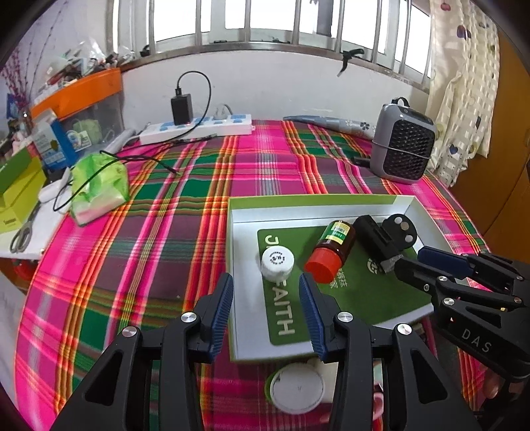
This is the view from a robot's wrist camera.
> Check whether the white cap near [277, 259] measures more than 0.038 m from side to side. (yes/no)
no
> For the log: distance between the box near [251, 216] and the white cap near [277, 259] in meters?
0.066 m
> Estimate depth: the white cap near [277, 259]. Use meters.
0.166 m
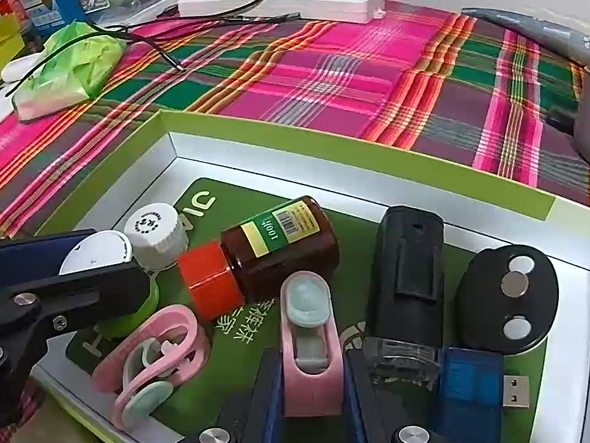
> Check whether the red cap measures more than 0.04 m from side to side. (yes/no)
no
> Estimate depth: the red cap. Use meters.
0.133 m
